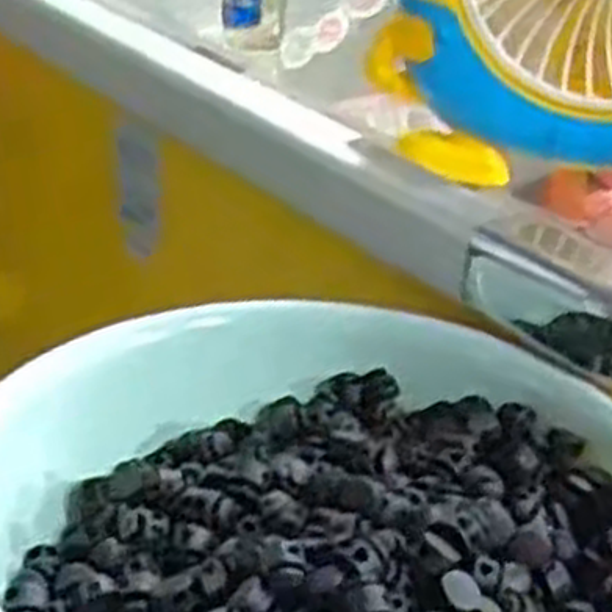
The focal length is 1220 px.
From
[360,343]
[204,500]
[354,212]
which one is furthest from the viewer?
[354,212]

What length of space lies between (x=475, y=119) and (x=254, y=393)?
0.23 m

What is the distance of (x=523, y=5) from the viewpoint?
0.70 meters

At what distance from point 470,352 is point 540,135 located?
0.19 metres

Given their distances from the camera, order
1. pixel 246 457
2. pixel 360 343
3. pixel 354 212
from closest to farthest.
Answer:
1. pixel 246 457
2. pixel 360 343
3. pixel 354 212

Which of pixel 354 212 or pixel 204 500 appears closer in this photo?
pixel 204 500

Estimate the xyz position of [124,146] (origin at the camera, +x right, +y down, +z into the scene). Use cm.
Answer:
(-14.4, -12.7, 98.8)

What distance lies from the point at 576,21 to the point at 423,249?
0.17 metres

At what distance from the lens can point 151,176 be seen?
963 millimetres

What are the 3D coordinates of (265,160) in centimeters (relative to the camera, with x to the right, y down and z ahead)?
(-2.5, -9.2, 78.2)

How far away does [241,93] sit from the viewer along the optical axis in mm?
827

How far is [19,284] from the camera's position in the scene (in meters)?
1.34

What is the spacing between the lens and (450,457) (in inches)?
21.33

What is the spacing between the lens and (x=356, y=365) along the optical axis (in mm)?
634

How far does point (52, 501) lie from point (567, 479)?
23.3cm

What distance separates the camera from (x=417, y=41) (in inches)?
28.81

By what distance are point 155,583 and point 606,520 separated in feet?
0.61

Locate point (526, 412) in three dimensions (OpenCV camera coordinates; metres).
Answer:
(0.107, 0.052, 0.584)

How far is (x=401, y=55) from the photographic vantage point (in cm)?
74.2

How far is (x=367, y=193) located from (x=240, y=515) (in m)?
0.26

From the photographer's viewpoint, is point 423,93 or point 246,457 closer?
point 246,457

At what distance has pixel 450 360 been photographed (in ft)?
2.01
